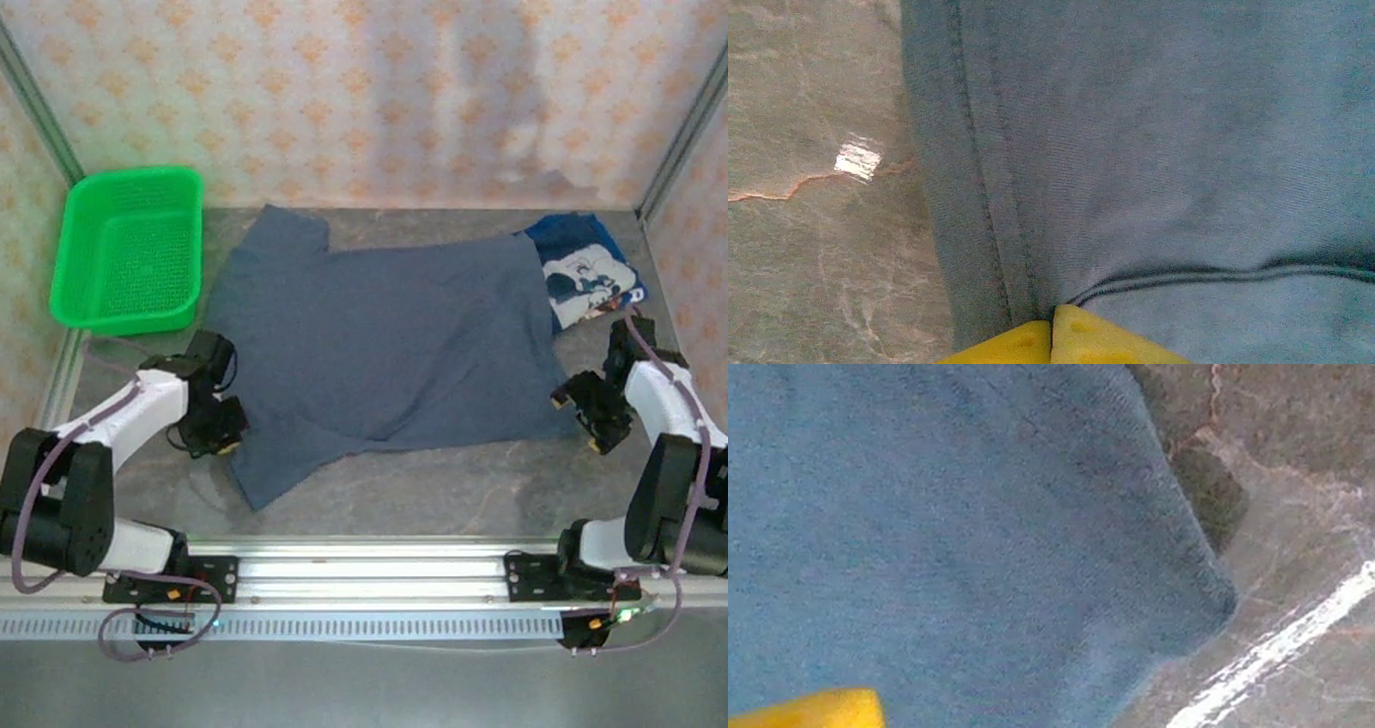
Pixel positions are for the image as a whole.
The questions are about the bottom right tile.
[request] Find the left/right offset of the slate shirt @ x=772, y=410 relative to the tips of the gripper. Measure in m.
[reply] left 0.068 meters
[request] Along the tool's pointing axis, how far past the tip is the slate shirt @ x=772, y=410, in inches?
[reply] 2.0 inches
